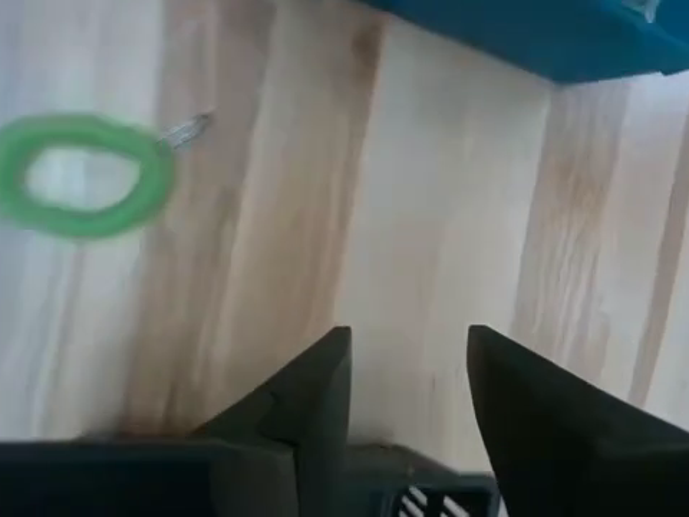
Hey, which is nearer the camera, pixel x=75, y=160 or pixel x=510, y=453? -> Should be pixel x=510, y=453.
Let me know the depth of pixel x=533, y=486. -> 72mm.
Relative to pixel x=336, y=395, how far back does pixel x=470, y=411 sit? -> Pixel x=470, y=411 is 140mm farther back.
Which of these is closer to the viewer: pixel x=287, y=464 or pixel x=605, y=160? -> Pixel x=287, y=464, it seems.
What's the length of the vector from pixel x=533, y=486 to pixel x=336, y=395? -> Around 35mm.
